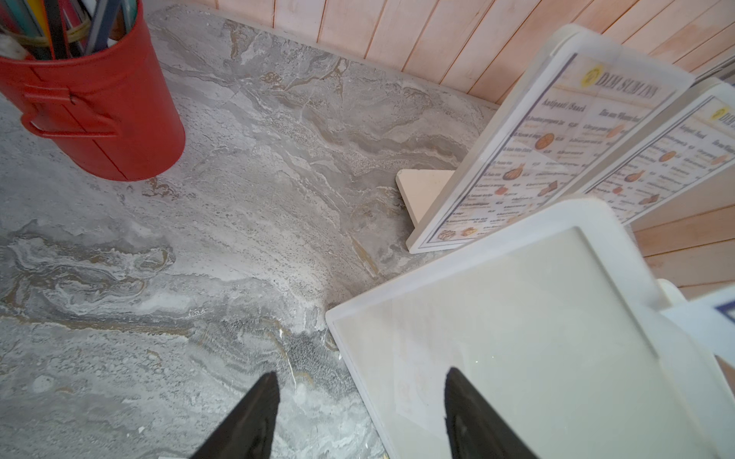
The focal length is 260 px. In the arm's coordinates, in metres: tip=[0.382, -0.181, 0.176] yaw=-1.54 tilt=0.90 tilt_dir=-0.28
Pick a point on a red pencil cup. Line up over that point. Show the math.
Red pencil cup: pixel (95, 102)
Where the gripper would land: (298, 358)
Error right in the image: about -0.149 m
Error up in the image: about 0.144 m
Image right, in the arm's axes = (cos(yaw), sin(yaw)) = (cos(-1.54), sin(-1.54)) = (0.031, -1.000)
Image up, in the arm's axes = (-sin(yaw), cos(yaw)) = (1.000, 0.031)
Move = error right * image right + error up * image up = -0.149 * (0.031, -1.000) + 0.144 * (1.000, 0.031) = (0.139, 0.153) m
Target = tip + move = (0.382, -0.181) + (0.139, 0.153) = (0.521, -0.028) m
Distance to move = sqrt(0.139^2 + 0.153^2) = 0.207 m
Lined up before moving (within 0.02 m)? 0.207 >= 0.02, so no
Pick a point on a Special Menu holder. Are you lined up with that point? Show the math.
Special Menu holder: pixel (590, 90)
Where the gripper would land: (298, 358)
Error right in the image: about 0.159 m
Error up in the image: about 0.165 m
Image right, in the arm's axes = (cos(yaw), sin(yaw)) = (cos(-1.54), sin(-1.54)) = (0.031, -1.000)
Image up, in the arm's axes = (-sin(yaw), cos(yaw)) = (1.000, 0.031)
Move = error right * image right + error up * image up = 0.159 * (0.031, -1.000) + 0.165 * (1.000, 0.031) = (0.170, -0.154) m
Target = tip + move = (0.382, -0.181) + (0.170, -0.154) = (0.552, -0.335) m
Distance to move = sqrt(0.170^2 + (-0.154)^2) = 0.229 m
Lined up (within 0.02 m)? 0.229 >= 0.02, so no
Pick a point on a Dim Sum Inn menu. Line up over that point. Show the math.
Dim Sum Inn menu: pixel (639, 179)
Where the gripper would land: (298, 358)
Error right in the image: about 0.386 m
Error up in the image: about 0.188 m
Image right, in the arm's axes = (cos(yaw), sin(yaw)) = (cos(-1.54), sin(-1.54)) = (0.031, -1.000)
Image up, in the arm's axes = (-sin(yaw), cos(yaw)) = (1.000, 0.031)
Move = error right * image right + error up * image up = 0.386 * (0.031, -1.000) + 0.188 * (1.000, 0.031) = (0.200, -0.380) m
Target = tip + move = (0.382, -0.181) + (0.200, -0.380) = (0.582, -0.561) m
Distance to move = sqrt(0.200^2 + (-0.380)^2) = 0.429 m
Lined up before moving (within 0.02 m)? 0.429 >= 0.02, so no
